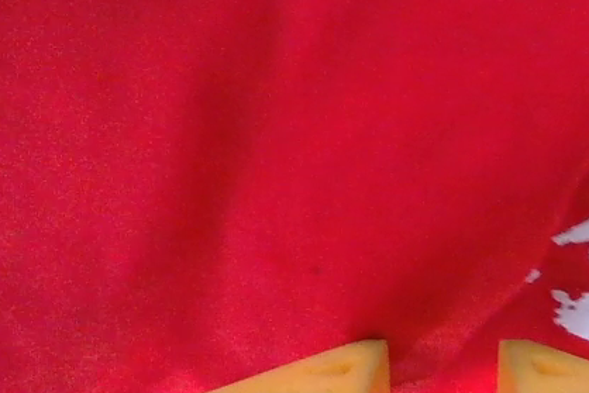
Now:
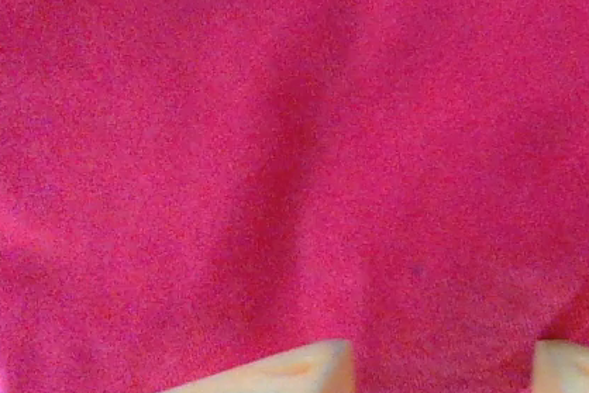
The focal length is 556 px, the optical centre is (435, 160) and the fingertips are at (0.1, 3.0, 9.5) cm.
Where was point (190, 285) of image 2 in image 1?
[116, 280]
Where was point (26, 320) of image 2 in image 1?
out of view
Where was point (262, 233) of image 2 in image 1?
[187, 231]
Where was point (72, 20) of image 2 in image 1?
[3, 19]
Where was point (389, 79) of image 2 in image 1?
[305, 87]
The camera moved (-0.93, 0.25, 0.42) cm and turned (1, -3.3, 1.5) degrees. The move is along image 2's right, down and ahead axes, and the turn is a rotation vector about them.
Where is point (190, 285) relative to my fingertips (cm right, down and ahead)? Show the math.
Same point in image 1: (116, 280)
Lens distortion: too large to triangulate
Depth by eye ≈ 10.8 cm
Right of the camera = (x − centre x) × depth / focal length = (190 − 435) × 10.8 / 556 = -4.8 cm
Down from the camera = (y − centre y) × depth / focal length = (285 − 160) × 10.8 / 556 = 2.4 cm
Offset = (right, down, depth) − fingertips = (-4.8, 2.4, 10.8) − (0.1, 3.0, 9.5) = (-4.9, -0.6, 1.3) cm
If I closed now, would that point be between the fingertips? maybe
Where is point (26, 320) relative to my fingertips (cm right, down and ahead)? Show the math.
Same point in image 1: out of view, so can't triangulate
Depth by eye ≈ 12.0 cm
Right of the camera ≈ -9.0 cm
Down from the camera ≈ 3.5 cm
Offset = (right, down, depth) − fingertips = (-9.0, 3.5, 12.0) − (0.1, 3.0, 9.5) = (-9.1, 0.5, 2.5) cm
If I closed now, would that point be between the fingertips? no
